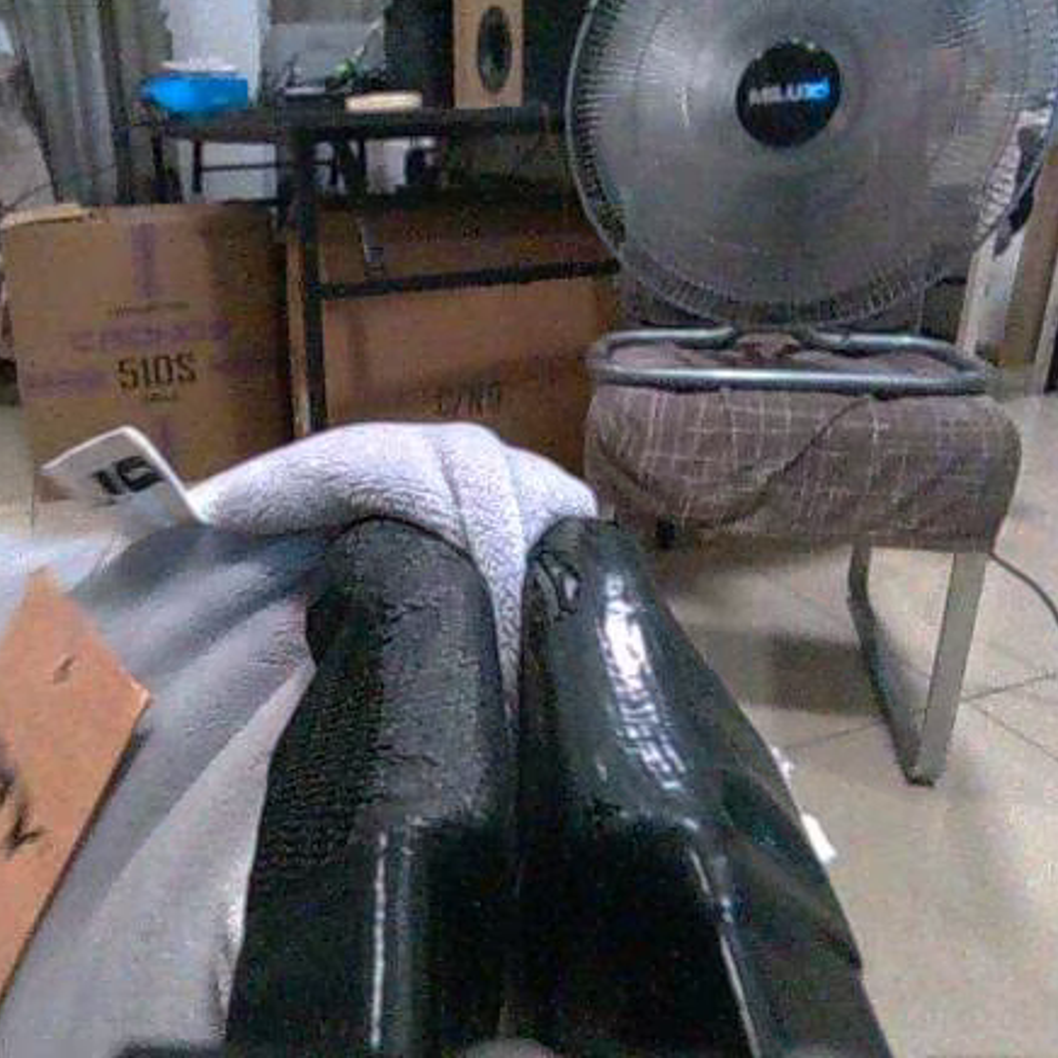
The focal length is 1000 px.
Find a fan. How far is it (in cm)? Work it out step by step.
Position in the image: (816, 98)
Edges: (571, 143), (1049, 143)
Size in the image = 1049 - 571 = 478 px
Actual size ≈ 45.0 cm
Distance = focal length × actual size / size in the image = 1000 × 45.0 / 478 = 94.1 cm
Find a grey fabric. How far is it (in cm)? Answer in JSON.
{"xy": [404, 479], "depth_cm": 8.8}
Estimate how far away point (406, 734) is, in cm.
6.3
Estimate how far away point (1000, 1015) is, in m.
0.780
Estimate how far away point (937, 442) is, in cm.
88.9
